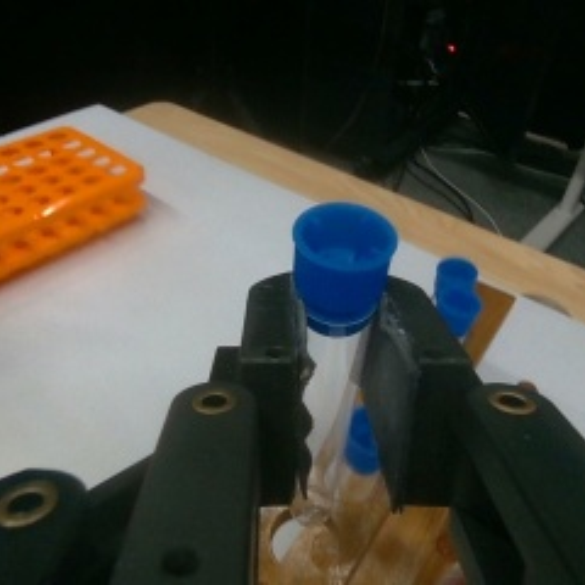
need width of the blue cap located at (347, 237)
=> 13mm.
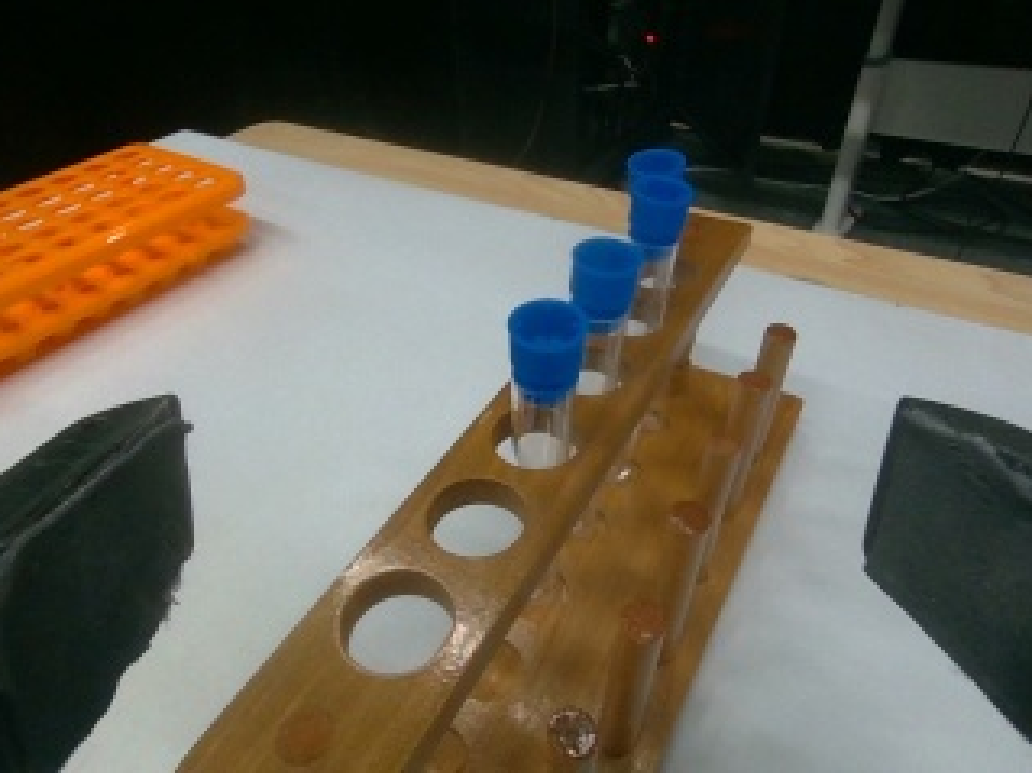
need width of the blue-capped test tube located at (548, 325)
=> 13mm.
